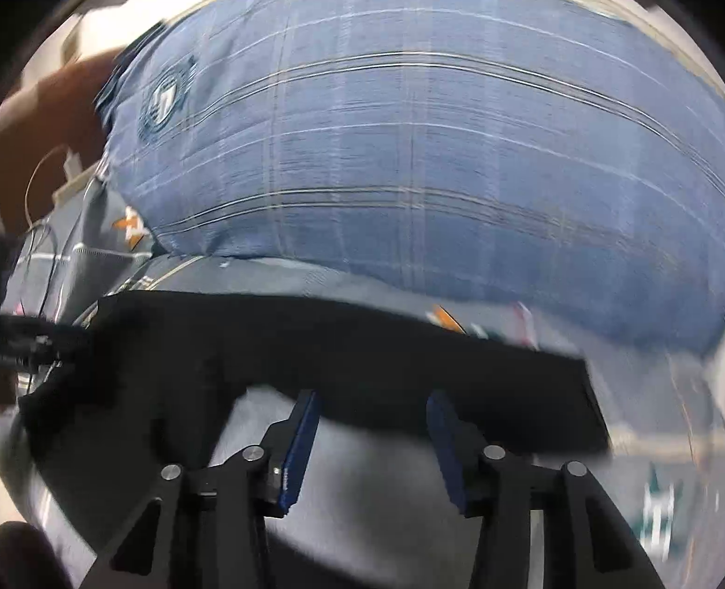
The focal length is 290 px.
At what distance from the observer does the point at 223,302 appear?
0.27 m

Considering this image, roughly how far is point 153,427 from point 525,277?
37.5 centimetres

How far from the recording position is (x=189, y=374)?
20.3 cm

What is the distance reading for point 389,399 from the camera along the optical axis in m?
0.19

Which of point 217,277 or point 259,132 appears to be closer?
point 259,132

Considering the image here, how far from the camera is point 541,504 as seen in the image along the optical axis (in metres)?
0.05

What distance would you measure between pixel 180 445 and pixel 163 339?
124mm

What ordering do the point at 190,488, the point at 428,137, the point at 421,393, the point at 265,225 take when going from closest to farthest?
the point at 190,488, the point at 421,393, the point at 428,137, the point at 265,225

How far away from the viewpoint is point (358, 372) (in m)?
0.20

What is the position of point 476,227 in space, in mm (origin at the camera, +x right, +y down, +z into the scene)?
(114, -69, 268)

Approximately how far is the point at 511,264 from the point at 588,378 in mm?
141

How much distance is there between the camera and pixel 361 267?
0.34 metres

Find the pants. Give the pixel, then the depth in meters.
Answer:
(365,353), 0.218 meters

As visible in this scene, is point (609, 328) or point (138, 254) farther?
point (138, 254)

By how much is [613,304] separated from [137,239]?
70.9cm

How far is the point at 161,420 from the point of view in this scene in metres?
0.17

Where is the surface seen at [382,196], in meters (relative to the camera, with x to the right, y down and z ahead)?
(0.020, -0.101, 0.284)

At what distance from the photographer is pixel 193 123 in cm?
30.8
